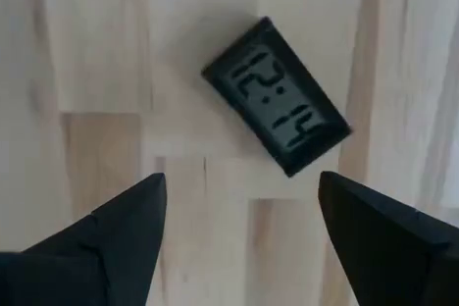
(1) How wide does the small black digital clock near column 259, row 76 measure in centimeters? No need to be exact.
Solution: Around 3cm
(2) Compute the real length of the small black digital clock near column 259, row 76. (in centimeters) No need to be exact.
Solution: Around 6cm
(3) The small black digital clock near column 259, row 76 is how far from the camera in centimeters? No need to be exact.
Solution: Around 13cm
